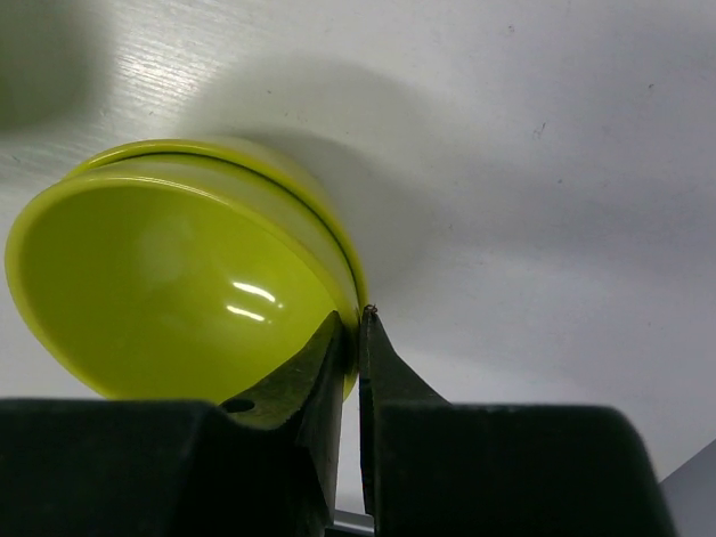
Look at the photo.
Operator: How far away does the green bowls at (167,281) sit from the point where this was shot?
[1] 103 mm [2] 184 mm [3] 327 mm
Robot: 2
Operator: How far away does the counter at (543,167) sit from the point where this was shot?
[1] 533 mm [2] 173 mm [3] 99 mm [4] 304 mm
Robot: 2
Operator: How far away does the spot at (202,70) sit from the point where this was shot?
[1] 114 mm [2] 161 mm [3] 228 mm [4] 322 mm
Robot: 2
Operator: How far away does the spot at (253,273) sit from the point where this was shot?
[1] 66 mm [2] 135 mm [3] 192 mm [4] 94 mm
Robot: 3
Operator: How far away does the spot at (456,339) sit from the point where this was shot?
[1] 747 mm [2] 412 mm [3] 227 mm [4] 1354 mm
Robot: 3
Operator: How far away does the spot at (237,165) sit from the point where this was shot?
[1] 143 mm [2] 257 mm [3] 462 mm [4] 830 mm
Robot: 1
